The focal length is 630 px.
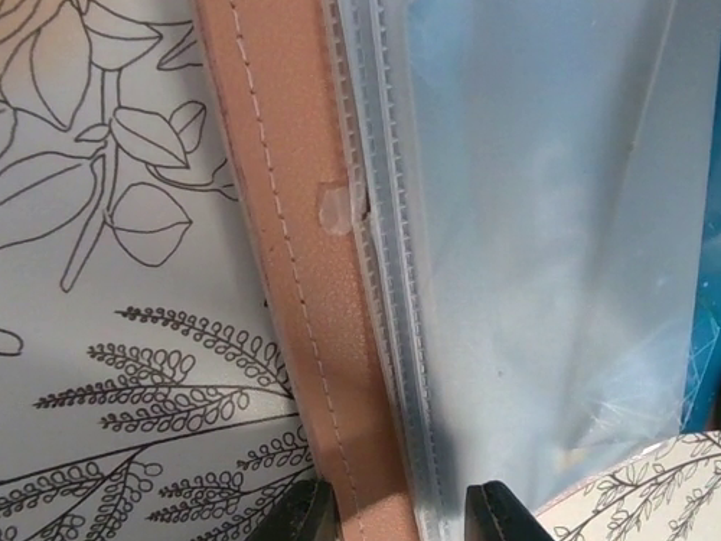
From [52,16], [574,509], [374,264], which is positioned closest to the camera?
[52,16]

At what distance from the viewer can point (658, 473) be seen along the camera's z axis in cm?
14.9

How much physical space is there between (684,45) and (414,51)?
4.9cm

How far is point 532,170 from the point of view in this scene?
93 mm

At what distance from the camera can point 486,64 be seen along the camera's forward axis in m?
0.084

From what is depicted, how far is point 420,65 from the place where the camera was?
80 millimetres

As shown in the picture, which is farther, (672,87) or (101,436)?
(672,87)

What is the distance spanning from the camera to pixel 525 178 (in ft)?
0.304

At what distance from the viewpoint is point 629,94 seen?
96 millimetres

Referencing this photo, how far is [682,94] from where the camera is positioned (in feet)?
0.327

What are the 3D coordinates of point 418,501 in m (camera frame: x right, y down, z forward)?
(0.010, 0.038, 0.101)

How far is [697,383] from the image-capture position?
118 mm

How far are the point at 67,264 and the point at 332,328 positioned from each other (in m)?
0.034

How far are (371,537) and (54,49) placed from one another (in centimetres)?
8.2

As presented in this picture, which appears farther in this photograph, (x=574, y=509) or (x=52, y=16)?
(x=574, y=509)

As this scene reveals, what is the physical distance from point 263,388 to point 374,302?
0.020 m

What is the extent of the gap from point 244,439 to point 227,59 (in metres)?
0.050

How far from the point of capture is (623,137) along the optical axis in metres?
0.098

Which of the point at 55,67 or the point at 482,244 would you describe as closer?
the point at 55,67

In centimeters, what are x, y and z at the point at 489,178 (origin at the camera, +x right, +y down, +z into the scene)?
(1.9, -1.3, 8.9)

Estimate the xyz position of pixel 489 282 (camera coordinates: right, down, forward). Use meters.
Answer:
(0.020, 0.002, 0.095)

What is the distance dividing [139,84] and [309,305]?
34 mm

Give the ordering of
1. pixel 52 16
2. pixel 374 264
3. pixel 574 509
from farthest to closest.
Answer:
pixel 574 509 > pixel 374 264 > pixel 52 16
